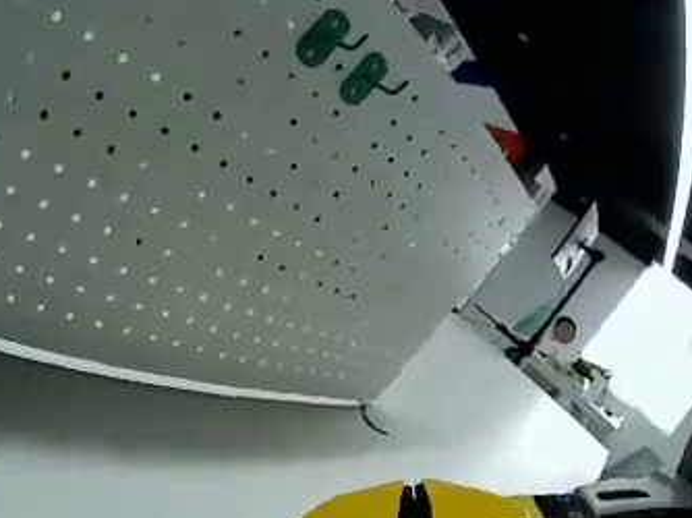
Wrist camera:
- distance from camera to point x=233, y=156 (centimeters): 29.3
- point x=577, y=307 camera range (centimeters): 509.0
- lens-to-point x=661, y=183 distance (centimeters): 328.4
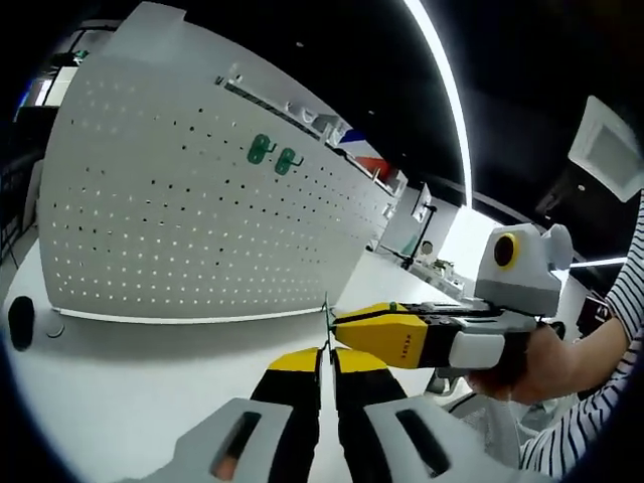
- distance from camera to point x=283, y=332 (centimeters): 42.1
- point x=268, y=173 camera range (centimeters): 30.0
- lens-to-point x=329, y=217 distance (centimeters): 43.5
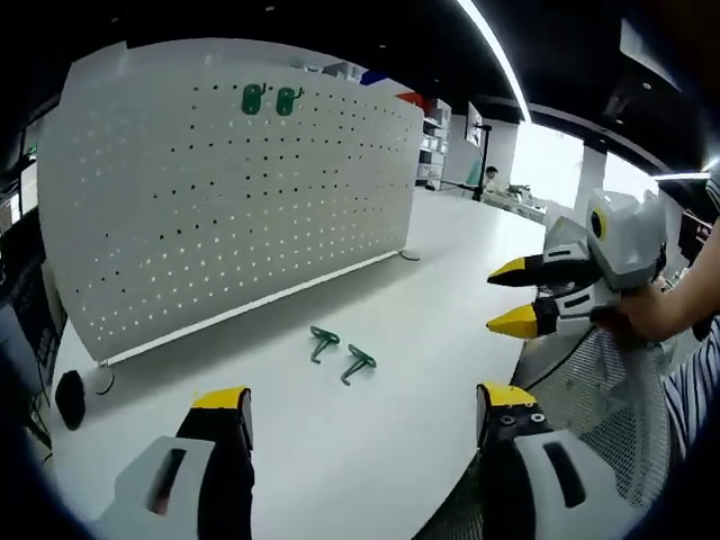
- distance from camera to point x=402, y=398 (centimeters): 24.4
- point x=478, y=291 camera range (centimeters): 46.4
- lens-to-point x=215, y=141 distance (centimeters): 21.6
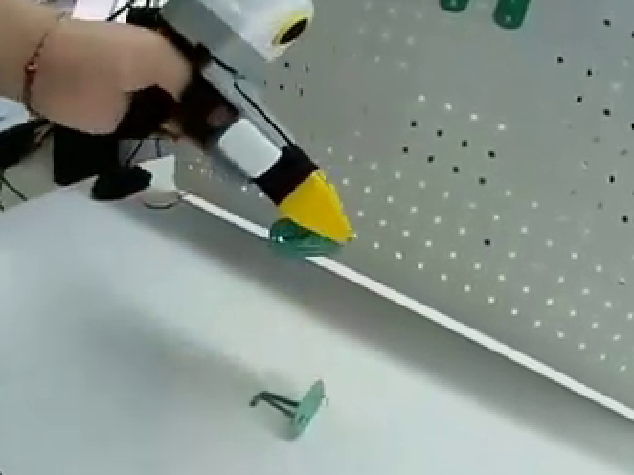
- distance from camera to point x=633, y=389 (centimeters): 28.6
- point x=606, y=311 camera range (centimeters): 29.2
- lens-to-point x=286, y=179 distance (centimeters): 21.6
